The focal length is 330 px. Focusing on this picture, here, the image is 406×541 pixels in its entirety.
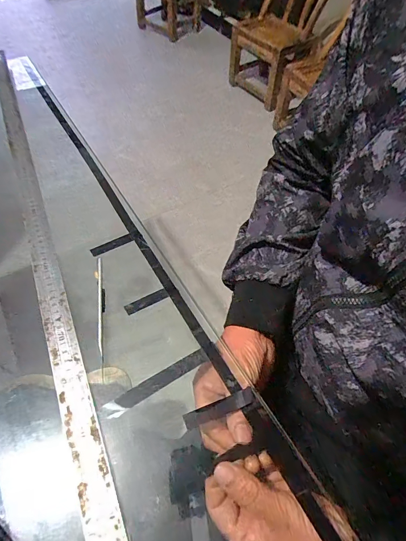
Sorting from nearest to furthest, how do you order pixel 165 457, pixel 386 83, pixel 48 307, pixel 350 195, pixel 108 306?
pixel 386 83 → pixel 350 195 → pixel 165 457 → pixel 48 307 → pixel 108 306

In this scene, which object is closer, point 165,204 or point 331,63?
point 331,63

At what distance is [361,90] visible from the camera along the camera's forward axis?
0.257 meters

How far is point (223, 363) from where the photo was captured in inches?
13.33

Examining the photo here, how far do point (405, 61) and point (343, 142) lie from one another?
3.25 inches

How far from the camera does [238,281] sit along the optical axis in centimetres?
40.7

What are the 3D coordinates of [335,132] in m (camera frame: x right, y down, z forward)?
(0.125, -0.131, 0.309)

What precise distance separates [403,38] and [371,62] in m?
0.025

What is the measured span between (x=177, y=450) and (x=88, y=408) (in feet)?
0.294

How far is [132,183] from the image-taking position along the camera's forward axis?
1513mm

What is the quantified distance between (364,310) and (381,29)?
0.215 m

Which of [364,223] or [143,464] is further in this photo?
[143,464]

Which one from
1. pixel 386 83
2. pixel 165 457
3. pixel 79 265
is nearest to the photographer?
pixel 386 83

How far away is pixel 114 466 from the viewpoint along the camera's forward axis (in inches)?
10.94

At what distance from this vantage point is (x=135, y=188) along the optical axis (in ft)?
4.957

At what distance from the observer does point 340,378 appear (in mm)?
297

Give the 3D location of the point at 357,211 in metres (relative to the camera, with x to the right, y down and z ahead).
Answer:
(0.120, -0.046, 0.253)

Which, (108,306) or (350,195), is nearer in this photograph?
(350,195)

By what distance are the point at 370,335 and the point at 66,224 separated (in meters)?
1.185

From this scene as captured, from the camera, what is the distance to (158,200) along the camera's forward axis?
152.5 cm

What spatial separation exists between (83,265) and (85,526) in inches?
44.68

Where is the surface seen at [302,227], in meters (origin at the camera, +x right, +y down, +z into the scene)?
(0.122, -0.053, 0.403)

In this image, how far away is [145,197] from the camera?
1486mm
